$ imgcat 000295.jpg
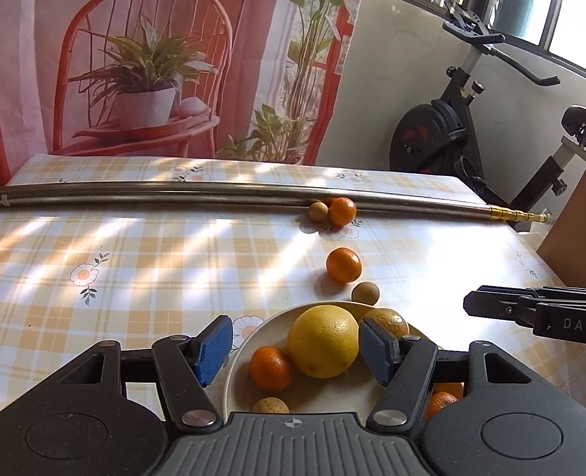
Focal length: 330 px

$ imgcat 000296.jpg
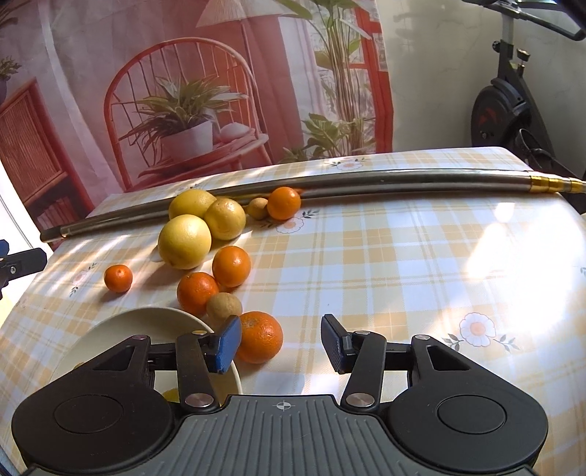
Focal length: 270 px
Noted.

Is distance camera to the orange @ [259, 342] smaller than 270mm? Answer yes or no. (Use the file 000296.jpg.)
yes
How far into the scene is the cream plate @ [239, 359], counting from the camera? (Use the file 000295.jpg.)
213mm.
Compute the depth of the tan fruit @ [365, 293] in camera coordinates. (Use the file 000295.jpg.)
Close to 301mm.
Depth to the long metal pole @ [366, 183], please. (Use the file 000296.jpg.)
The camera is 295mm from the long metal pole @ [366, 183].
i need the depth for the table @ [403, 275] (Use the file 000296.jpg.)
It's roughly 210mm from the lens.
